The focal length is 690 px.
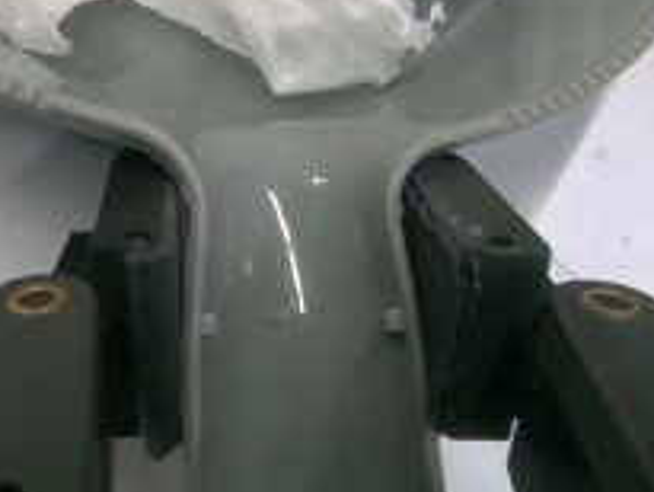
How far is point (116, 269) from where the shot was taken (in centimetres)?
7.4

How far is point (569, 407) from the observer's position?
0.071 metres

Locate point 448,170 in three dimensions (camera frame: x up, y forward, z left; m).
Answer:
(0.010, 0.097, -0.016)

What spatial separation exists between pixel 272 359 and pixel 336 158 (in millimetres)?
31

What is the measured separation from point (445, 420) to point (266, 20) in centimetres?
6.4

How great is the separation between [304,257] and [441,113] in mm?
36

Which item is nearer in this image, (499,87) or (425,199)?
(425,199)

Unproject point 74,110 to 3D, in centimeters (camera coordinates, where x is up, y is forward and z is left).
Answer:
(1.7, 8.5, 3.2)

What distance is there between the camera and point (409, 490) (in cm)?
8.2

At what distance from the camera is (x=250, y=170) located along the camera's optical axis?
0.097 m

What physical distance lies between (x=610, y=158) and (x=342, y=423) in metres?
0.085

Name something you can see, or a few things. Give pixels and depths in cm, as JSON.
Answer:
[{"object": "grey pan", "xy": [314, 407], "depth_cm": 8.4}]

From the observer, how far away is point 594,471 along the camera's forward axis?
6.5 centimetres

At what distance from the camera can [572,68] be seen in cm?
11.0

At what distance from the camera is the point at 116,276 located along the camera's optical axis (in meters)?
0.074

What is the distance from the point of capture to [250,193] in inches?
3.75

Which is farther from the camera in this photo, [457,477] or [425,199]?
[457,477]
